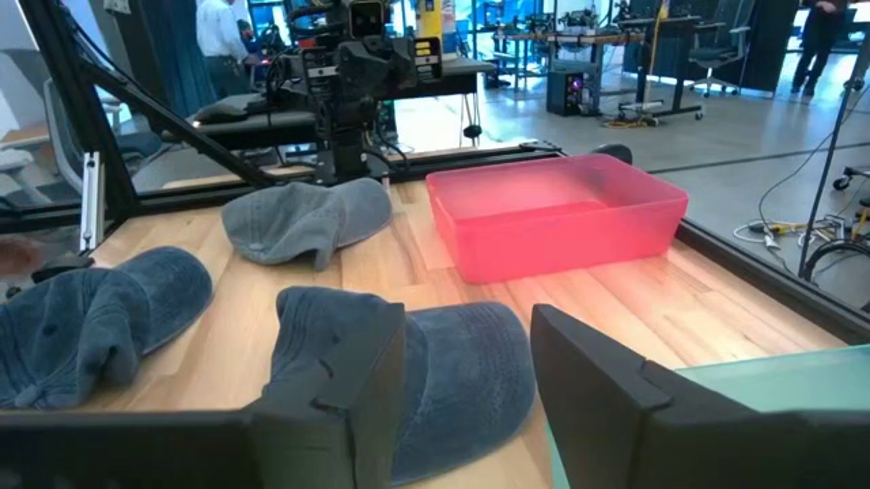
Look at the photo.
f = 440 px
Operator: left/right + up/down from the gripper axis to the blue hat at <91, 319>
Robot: 10.5 inches left; 4.4 inches down.
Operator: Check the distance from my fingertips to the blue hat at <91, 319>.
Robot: Approximately 13.6 inches.
